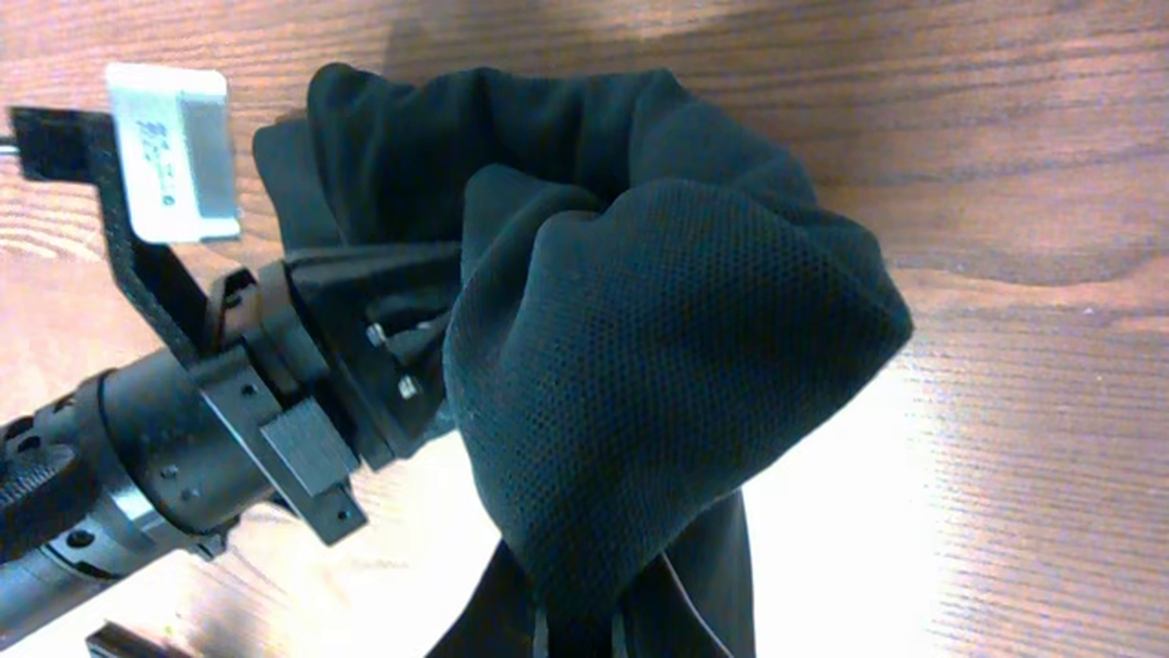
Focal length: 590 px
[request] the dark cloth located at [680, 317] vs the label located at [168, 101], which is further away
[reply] the label
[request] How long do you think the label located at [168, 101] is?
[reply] 4.1 centimeters
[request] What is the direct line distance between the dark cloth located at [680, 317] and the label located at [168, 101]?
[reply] 13.6 centimeters
